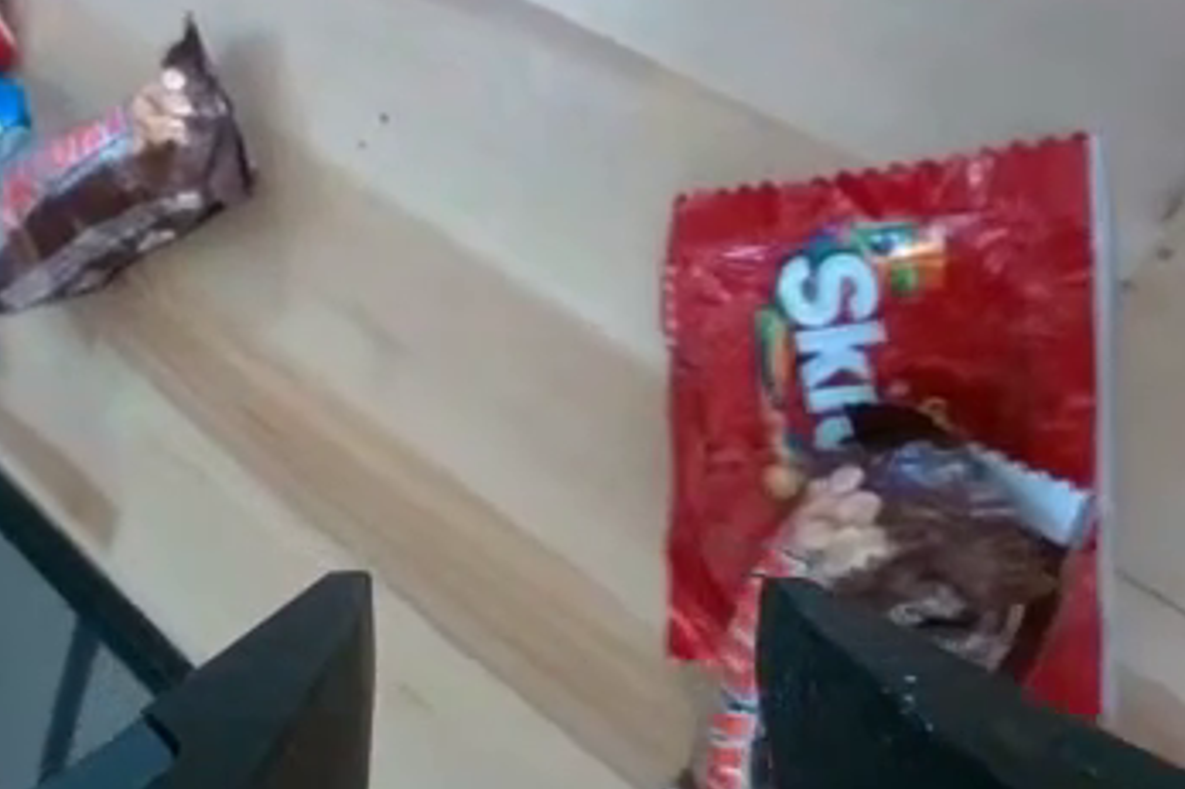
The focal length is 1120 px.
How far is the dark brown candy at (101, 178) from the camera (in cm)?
24.3
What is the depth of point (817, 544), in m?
0.16
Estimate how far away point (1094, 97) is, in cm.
14.9
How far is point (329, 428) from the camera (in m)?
0.25
